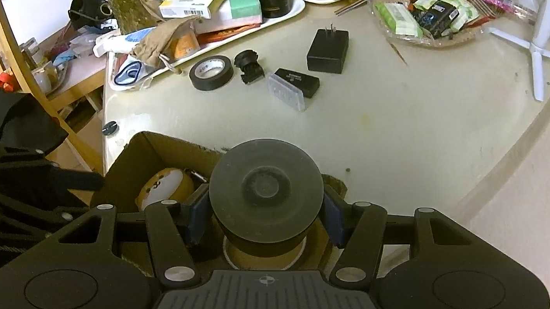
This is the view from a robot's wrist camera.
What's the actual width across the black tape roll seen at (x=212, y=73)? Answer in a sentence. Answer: The span of the black tape roll seen at (x=212, y=73) from edge to edge is 7.0 cm.
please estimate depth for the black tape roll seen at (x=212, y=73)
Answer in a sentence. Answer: The depth of the black tape roll seen at (x=212, y=73) is 49.4 cm.
